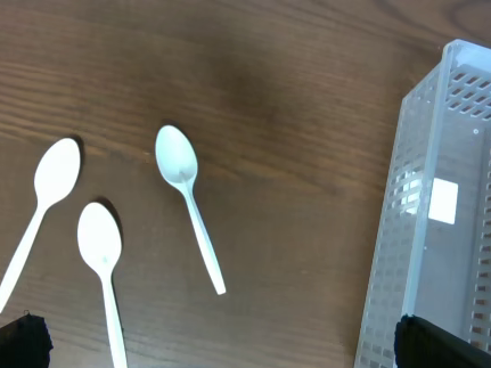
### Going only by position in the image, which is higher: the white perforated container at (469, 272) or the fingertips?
the white perforated container at (469, 272)

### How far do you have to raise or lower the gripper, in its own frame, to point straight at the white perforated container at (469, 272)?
down: 15.6 cm

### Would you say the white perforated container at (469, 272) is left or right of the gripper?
right

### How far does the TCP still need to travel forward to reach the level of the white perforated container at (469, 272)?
around 24.0 cm

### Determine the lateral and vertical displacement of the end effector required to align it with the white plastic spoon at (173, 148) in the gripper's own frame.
left: 4.4 cm / down: 3.6 cm

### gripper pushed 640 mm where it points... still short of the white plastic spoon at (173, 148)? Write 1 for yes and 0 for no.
0

